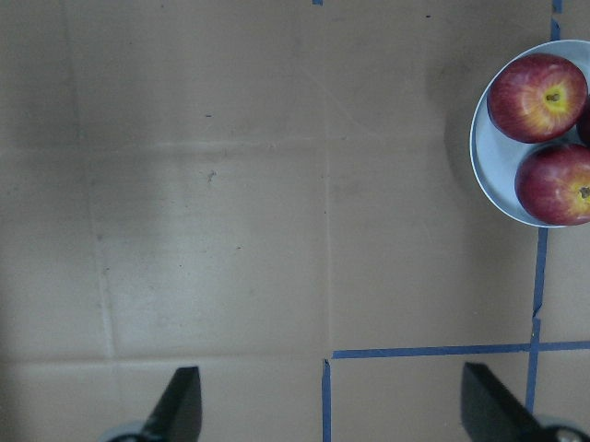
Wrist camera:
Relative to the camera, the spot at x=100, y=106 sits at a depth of 43.4 centimetres.
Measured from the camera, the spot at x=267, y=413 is 49.3 centimetres away.
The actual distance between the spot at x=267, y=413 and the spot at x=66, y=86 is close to 41.4 centimetres.
